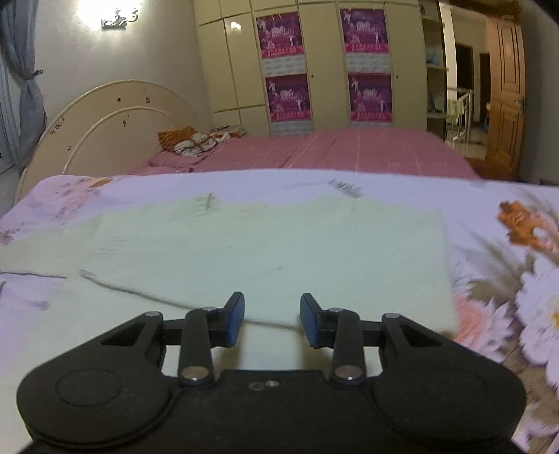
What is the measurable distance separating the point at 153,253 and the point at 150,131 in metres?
1.728

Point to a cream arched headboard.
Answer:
(115, 115)

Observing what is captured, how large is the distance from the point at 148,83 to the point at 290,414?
2.066 metres

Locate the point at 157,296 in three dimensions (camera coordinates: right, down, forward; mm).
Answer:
(-106, 51, 212)

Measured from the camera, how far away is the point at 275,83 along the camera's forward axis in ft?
7.098

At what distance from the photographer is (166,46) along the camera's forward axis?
161.7cm

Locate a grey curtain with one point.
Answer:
[28,70]

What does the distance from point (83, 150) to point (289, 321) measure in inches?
59.94

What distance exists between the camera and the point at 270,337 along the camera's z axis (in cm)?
16.9

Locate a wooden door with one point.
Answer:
[507,87]

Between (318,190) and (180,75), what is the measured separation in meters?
2.276

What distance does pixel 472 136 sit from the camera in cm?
360.4

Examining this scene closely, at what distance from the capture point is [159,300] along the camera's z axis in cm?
21.0

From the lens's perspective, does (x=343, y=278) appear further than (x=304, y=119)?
No

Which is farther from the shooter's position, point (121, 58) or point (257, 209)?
point (121, 58)

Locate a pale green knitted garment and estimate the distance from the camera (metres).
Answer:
(273, 244), 0.249 metres

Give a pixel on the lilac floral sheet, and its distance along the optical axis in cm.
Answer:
(245, 185), 36.7 cm

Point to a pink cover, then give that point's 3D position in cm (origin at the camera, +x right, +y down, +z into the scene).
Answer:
(349, 150), at (38.8, -47.1, 129.4)

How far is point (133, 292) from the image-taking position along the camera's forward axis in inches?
8.66

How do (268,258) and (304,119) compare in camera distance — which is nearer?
(268,258)

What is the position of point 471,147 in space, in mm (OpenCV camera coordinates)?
(3089, -1468, 3114)

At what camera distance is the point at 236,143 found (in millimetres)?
1924

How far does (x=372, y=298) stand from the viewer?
18.1 centimetres
